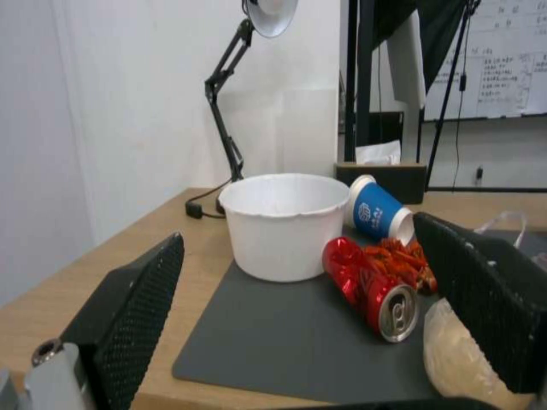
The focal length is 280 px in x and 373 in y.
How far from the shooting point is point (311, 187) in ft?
1.87

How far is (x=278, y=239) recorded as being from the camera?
0.40 metres

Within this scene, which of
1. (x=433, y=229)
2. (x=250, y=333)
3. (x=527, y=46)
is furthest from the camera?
(x=527, y=46)

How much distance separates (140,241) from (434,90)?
255.8cm

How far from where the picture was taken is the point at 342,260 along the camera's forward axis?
374 millimetres

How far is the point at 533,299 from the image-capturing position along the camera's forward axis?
0.219ft

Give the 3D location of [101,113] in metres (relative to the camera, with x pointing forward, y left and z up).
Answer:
(0.953, 0.594, 0.243)

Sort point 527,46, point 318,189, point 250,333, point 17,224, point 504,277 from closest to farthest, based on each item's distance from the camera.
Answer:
point 504,277 < point 250,333 < point 318,189 < point 17,224 < point 527,46

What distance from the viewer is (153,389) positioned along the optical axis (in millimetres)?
278

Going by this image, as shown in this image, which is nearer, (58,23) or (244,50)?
(244,50)

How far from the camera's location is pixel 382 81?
261.6 cm

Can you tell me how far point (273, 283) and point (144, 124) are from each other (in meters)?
0.73

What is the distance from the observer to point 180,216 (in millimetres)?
718

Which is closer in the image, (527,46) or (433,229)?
(433,229)

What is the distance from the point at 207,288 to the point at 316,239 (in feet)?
0.58

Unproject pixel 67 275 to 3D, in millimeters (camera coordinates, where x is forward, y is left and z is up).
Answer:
(481, 361, -91)

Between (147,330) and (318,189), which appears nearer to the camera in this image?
(147,330)

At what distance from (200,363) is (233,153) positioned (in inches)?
19.91

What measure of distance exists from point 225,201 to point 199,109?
493 mm

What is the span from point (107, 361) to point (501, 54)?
299.4 centimetres

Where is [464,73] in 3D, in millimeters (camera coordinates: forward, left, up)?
(2263, -1579, 826)

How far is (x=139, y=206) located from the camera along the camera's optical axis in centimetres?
100.8

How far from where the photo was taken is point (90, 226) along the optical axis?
3.471 ft
